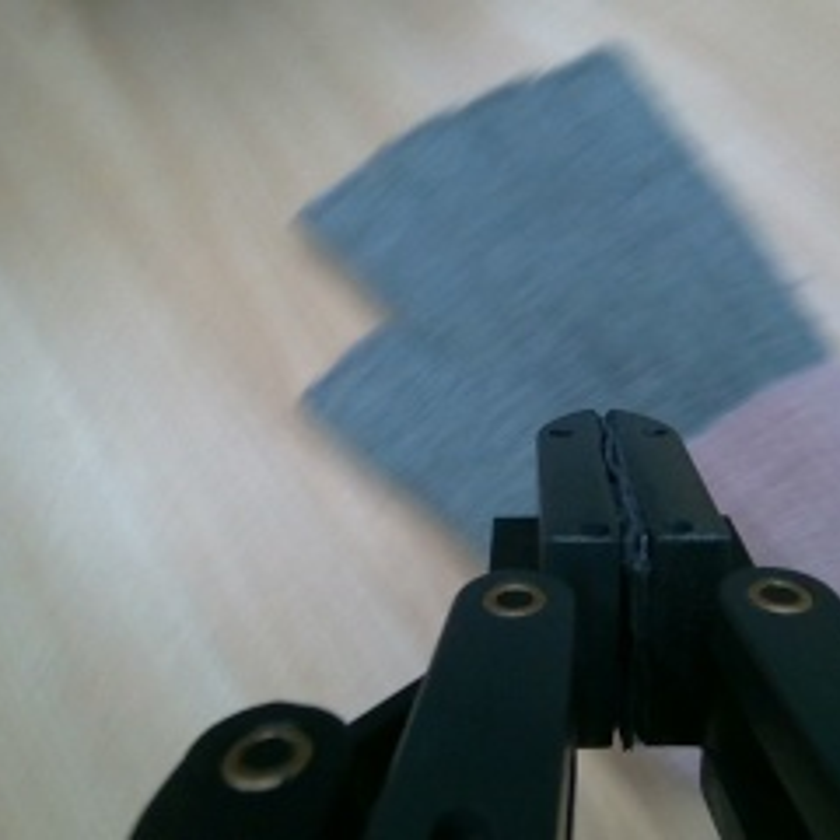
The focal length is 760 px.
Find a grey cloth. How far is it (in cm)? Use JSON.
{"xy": [537, 229], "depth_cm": 17.8}
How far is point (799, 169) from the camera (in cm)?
18.9
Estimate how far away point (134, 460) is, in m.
0.169
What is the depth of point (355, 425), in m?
0.168
